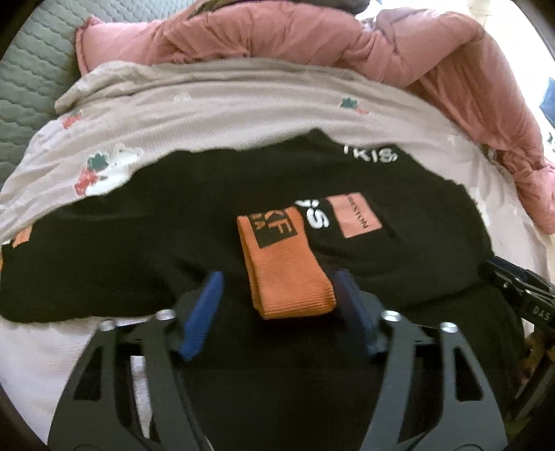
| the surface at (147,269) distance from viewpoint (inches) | 5.1 |
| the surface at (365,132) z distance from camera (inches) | 11.4 |
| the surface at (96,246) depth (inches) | 5.2 |
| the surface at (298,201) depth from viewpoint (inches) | 7.4 |
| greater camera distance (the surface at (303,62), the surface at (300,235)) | surface at (303,62) |
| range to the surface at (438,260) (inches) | 6.2 |
